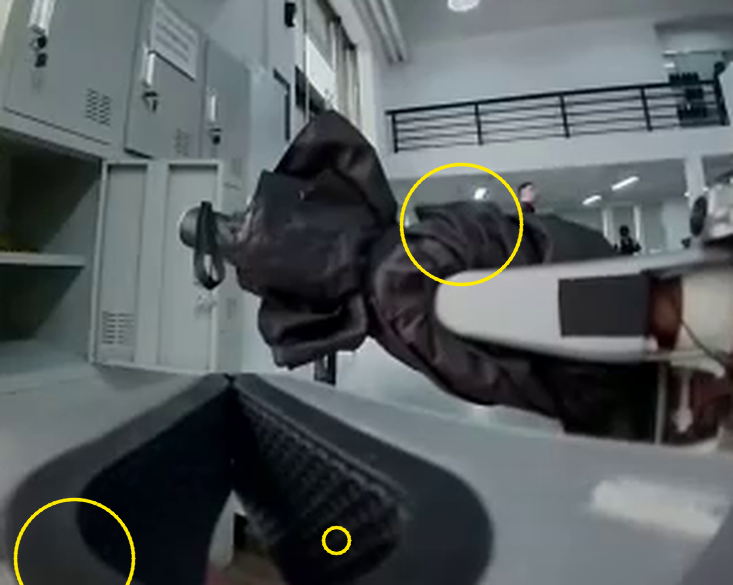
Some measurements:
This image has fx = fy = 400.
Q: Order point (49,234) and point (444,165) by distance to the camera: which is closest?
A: point (49,234)
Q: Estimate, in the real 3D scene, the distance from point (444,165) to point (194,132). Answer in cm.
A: around 524.0 centimeters
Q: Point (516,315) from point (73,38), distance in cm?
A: around 82.1 centimeters
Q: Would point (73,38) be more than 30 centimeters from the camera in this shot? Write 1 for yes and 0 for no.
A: 1
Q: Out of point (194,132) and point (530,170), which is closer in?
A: point (194,132)
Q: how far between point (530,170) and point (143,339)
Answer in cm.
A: around 575.0 centimeters
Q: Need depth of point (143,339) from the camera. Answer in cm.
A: around 69.6 centimeters
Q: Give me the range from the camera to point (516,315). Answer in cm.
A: around 14.9 centimeters
